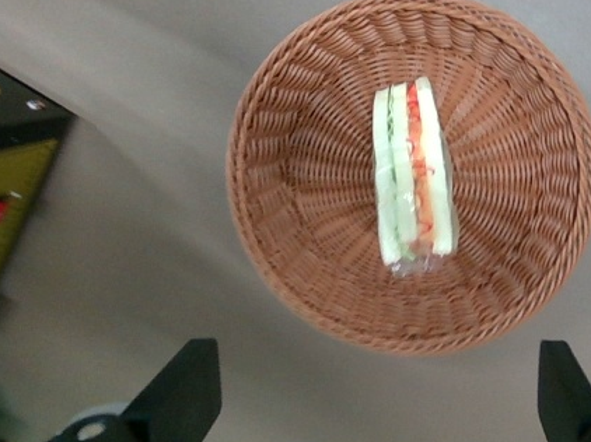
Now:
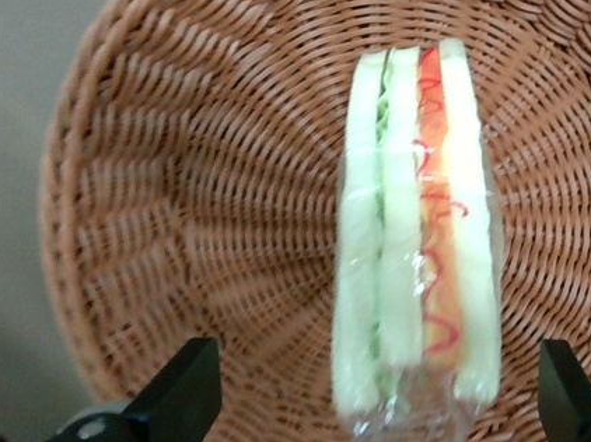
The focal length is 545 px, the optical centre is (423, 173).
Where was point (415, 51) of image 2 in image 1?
[404, 86]
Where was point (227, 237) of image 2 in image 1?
[319, 198]
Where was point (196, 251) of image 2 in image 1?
[304, 208]
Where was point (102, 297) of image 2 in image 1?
[264, 237]
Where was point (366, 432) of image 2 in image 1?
[396, 269]
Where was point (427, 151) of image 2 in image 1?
[413, 144]
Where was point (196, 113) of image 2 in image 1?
[292, 134]
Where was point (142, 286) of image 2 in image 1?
[280, 230]
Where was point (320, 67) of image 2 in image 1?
[355, 100]
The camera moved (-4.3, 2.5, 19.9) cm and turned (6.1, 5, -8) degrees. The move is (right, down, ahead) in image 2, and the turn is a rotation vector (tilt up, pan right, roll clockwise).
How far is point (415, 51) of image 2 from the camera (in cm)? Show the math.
Match in image 1: (404, 86)
Lens distortion: small
With the camera's turn undone = (404, 86) rotated by (-6.1, -5, 8) degrees = (365, 139)
Parallax in y = 139 - 51 = 88 px
Pixels from centre = 139 - 173 = -34 px
Depth = (focal length × move down - pixels from centre × move ahead) / parallax = (545 × 2.5 - (-34) × 19.9) / 88 = (1362.5 - (-676.6)) / 88 = 2039.1 / 88 = 23.2 cm
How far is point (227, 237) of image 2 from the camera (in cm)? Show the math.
Match in image 1: (319, 198)
Lens distortion: small
With the camera's turn undone = (319, 198) rotated by (-6.1, -5, 8) degrees = (261, 239)
Parallax in x = 261 - 227 = 34 px
Pixels from centre = 261 - 423 = -162 px
Depth = (focal length × move right - pixels from centre × move ahead) / parallax = (545 × (-4.3) - (-162) × 19.9) / 34 = (-2343.5 - (-3223.8)) / 34 = 880.3 / 34 = 25.9 cm
